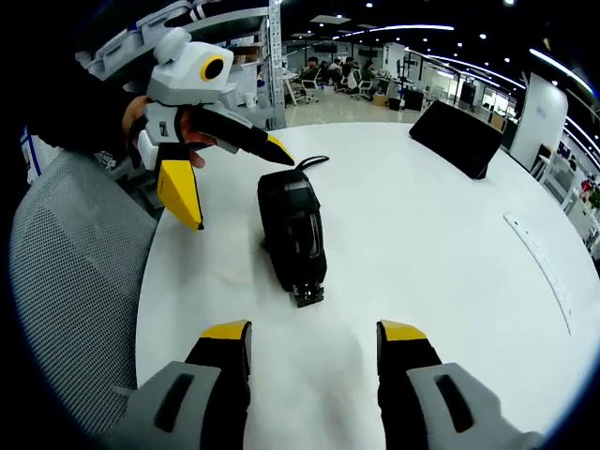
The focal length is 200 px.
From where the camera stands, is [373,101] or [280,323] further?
[373,101]

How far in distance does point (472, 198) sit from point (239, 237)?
38.8 centimetres

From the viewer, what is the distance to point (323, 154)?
0.361 metres

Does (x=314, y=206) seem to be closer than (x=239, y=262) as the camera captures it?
Yes

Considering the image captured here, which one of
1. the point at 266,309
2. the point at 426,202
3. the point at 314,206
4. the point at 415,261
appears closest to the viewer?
the point at 314,206

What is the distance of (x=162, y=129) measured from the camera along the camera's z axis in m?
0.106

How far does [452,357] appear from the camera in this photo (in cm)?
11.6

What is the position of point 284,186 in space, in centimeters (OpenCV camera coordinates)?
(-1.7, -3.3, 14.5)

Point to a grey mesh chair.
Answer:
(67, 282)

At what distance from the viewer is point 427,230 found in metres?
0.220

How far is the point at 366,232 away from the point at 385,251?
1.28 inches

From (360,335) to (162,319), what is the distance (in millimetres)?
197

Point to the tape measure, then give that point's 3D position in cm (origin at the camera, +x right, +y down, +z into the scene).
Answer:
(292,230), at (-1.0, 0.0, 14.3)

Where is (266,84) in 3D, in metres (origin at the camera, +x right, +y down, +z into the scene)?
(-0.291, -1.045, 1.128)

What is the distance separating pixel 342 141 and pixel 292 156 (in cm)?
12.7

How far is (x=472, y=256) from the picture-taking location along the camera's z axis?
187mm

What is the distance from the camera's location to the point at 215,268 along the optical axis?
19.8 cm

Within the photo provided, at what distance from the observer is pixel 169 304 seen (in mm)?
166

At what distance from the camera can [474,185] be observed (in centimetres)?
29.5
